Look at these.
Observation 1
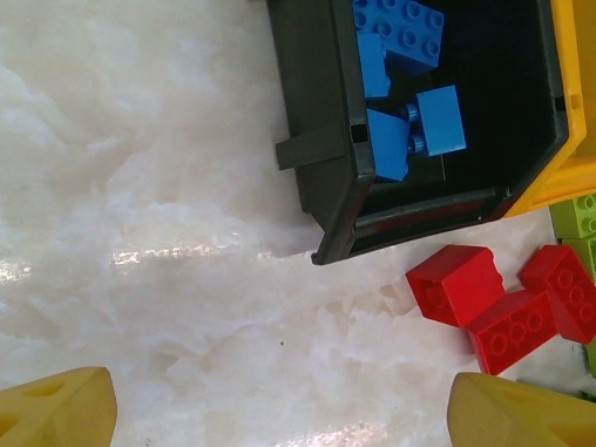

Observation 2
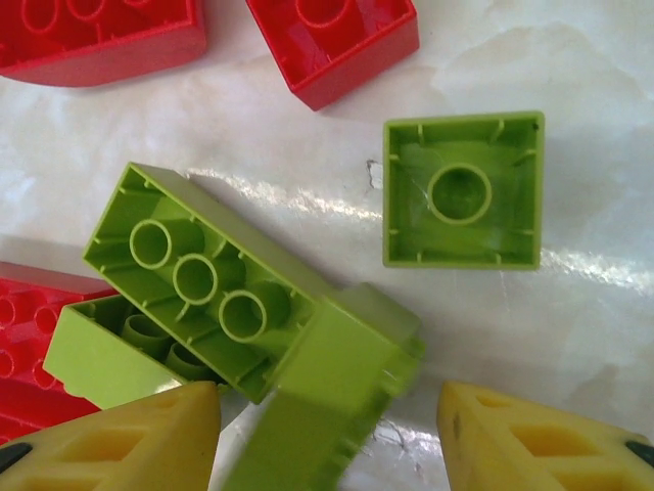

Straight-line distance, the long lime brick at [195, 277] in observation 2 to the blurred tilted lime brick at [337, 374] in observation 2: 1.9 inches.
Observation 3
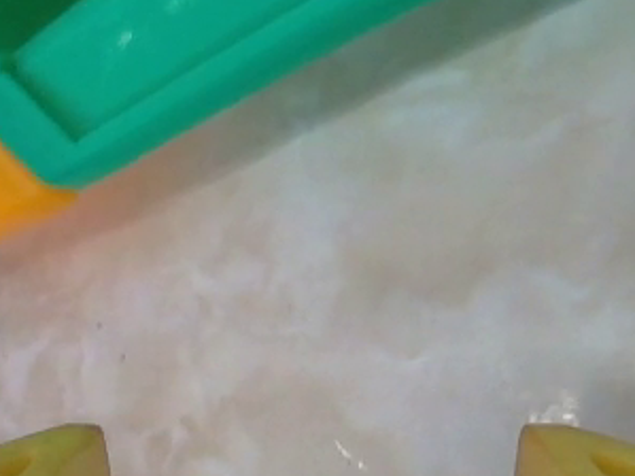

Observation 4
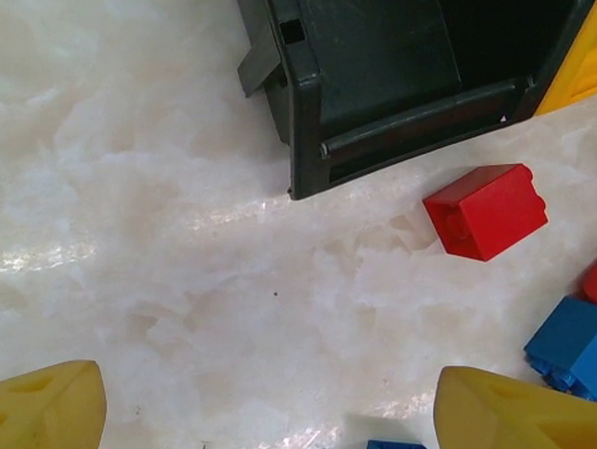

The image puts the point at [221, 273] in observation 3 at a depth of 7.0 inches.
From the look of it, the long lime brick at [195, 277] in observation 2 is 4.3 inches from the camera.
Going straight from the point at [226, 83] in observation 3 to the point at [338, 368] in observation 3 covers 2.2 inches.
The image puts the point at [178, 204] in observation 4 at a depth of 8.8 inches.
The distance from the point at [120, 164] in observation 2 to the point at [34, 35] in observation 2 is 1.6 inches.
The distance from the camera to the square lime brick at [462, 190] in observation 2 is 3.8 inches.
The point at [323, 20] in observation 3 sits 4.7 inches from the camera.
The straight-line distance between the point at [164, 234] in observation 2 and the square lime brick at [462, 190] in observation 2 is 3.2 inches.
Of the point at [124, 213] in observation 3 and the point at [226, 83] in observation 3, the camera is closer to the point at [226, 83] in observation 3.
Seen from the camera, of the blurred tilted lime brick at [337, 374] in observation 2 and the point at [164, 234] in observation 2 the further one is the point at [164, 234] in observation 2.
